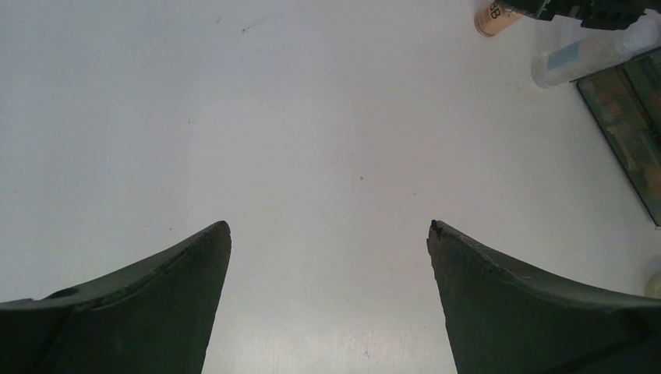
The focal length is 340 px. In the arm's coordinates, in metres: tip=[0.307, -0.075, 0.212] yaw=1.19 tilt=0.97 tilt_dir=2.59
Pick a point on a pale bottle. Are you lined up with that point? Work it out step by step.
Pale bottle: pixel (592, 54)
Where the gripper would land if lowered vertically: (282, 218)
Offset right in the image: about 0.323 m
Offset up in the image: about 0.176 m
Image right, in the arm's axes = (cos(yaw), sin(yaw)) = (cos(1.19), sin(1.19)) = (0.372, 0.928)
Image up, in the arm's axes = (-sin(yaw), cos(yaw)) = (-0.928, 0.372)
Move = offset right * image right + offset up * image up = 0.323 * (0.372, 0.928) + 0.176 * (-0.928, 0.372) = (-0.043, 0.365) m
New position = tip + move = (0.307, -0.075) + (-0.043, 0.365) = (0.264, 0.290) m
Distance to move = sqrt((-0.043)^2 + 0.365^2) = 0.368 m
Lined up (within 0.02 m)? 0.368 >= 0.02, so no
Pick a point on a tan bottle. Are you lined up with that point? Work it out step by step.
Tan bottle: pixel (496, 16)
Where the gripper would land if lowered vertically: (282, 218)
Offset right in the image: about 0.239 m
Offset up in the image: about 0.231 m
Image right, in the arm's axes = (cos(yaw), sin(yaw)) = (cos(1.19), sin(1.19)) = (0.372, 0.928)
Image up, in the arm's axes = (-sin(yaw), cos(yaw)) = (-0.928, 0.372)
Move = offset right * image right + offset up * image up = 0.239 * (0.372, 0.928) + 0.231 * (-0.928, 0.372) = (-0.125, 0.308) m
New position = tip + move = (0.307, -0.075) + (-0.125, 0.308) = (0.182, 0.233) m
Distance to move = sqrt((-0.125)^2 + 0.308^2) = 0.332 m
Lined up (within 0.02 m)? 0.332 >= 0.02, so no
